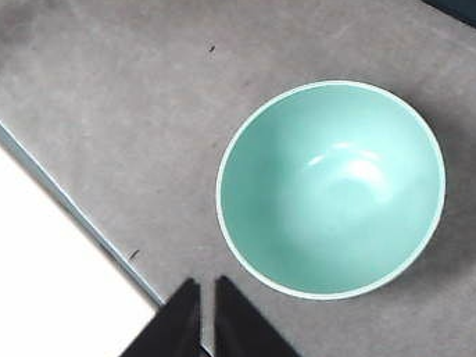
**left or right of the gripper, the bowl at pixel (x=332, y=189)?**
For the bowl at pixel (x=332, y=189), it's right.

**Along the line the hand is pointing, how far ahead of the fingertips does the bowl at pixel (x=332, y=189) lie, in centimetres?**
Approx. 24 cm.

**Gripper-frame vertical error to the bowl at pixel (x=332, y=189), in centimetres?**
Shift 9 cm down.

